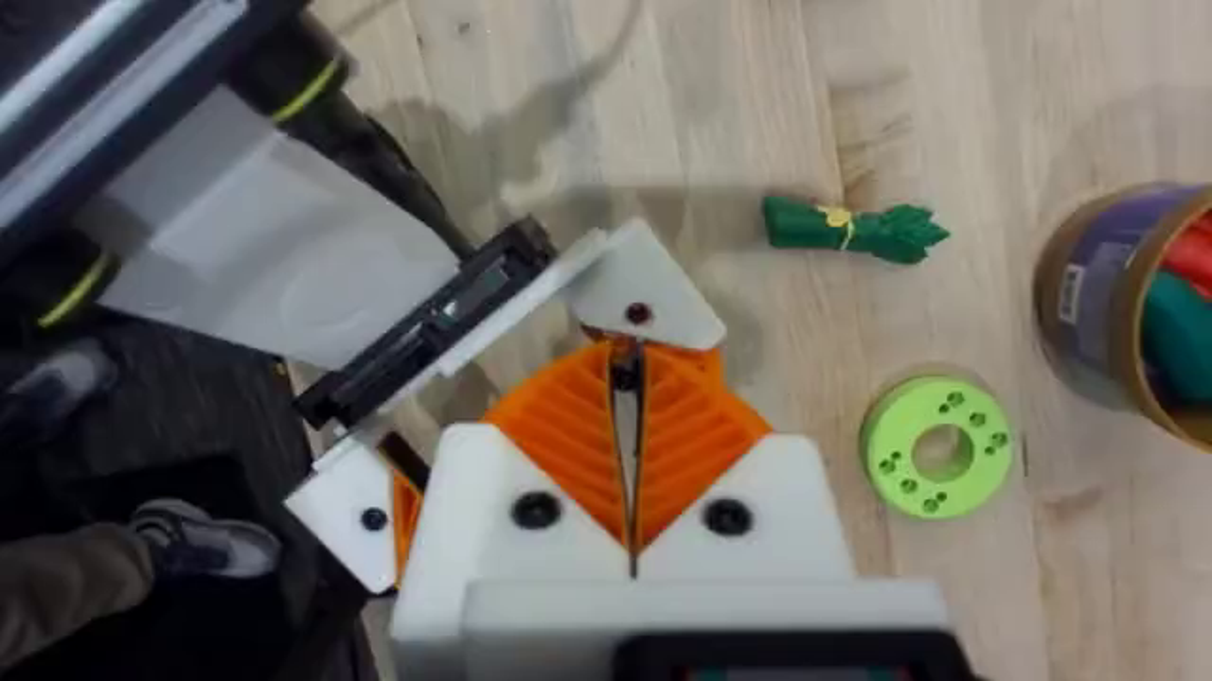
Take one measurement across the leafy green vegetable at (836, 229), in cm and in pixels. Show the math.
Real span ≈ 10.0 cm
Edges: (766, 225), (948, 237)
Span in pixels = √((948 - 766)² + (237 - 225)²) = 182 px
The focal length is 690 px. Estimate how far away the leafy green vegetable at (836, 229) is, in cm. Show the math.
Depth = focal length × real span / span in pixels = 690 × 10.0 / 182 = 37.9 cm
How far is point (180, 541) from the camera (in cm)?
133.7
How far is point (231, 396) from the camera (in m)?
1.362
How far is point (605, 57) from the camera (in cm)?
40.3
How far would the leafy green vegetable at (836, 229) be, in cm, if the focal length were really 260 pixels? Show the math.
Depth = focal length × real span / span in pixels = 260 × 10.0 / 182 = 14.3 cm
